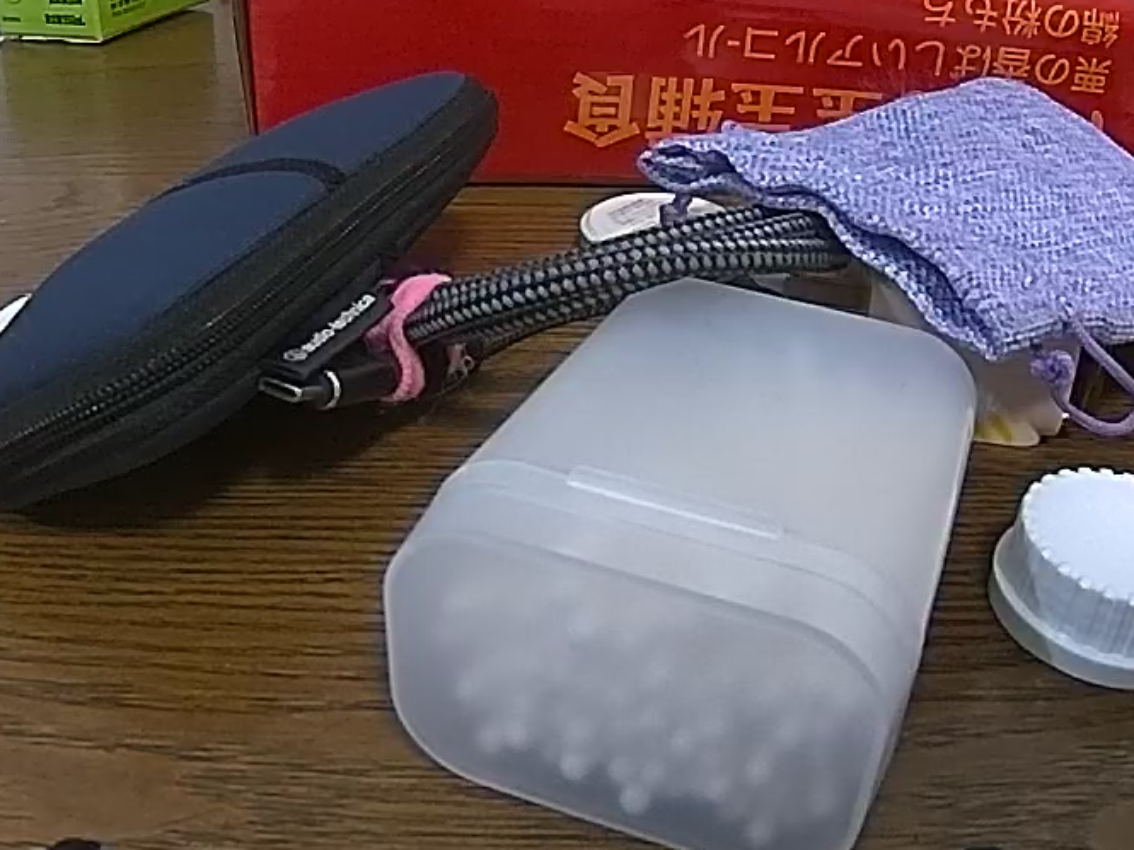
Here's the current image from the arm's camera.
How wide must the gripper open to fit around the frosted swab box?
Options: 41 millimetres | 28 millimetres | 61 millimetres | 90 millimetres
61 millimetres
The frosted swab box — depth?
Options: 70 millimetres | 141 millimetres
141 millimetres
